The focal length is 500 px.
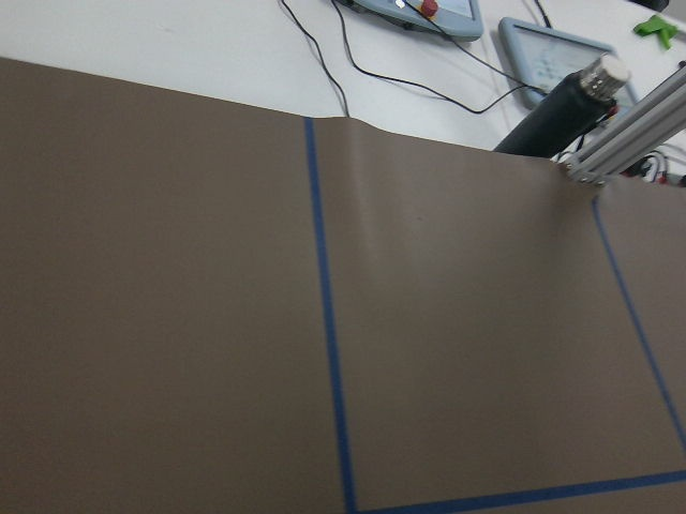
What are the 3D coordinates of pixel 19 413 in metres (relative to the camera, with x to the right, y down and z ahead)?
(-0.238, 0.113, 0.364)

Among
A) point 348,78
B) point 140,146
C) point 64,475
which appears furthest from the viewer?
point 348,78

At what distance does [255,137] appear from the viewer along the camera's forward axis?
0.51 m

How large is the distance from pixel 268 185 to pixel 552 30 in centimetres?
64.6

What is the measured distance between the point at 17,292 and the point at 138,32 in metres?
0.45

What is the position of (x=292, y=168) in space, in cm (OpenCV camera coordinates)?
(-5.2, -9.2, 50.4)

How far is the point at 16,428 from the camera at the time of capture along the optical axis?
1.180ft

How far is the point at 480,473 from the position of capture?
1.306ft

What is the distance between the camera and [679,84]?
0.48 m

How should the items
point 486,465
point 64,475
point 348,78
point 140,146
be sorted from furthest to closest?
point 348,78, point 140,146, point 486,465, point 64,475

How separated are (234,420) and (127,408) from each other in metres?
0.08

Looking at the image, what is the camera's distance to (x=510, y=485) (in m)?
0.40

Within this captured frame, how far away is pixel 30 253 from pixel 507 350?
423mm

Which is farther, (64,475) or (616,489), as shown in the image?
(616,489)

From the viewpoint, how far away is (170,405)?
384 mm

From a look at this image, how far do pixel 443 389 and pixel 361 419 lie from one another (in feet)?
0.25

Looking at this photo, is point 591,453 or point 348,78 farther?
point 348,78

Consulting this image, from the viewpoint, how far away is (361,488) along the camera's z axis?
1.243ft

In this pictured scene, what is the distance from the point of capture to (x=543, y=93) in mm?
776

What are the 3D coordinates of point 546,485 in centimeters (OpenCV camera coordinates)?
(16.4, 18.3, 40.2)

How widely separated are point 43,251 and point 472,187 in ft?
1.35

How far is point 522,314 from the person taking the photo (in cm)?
47.1

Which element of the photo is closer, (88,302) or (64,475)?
(64,475)
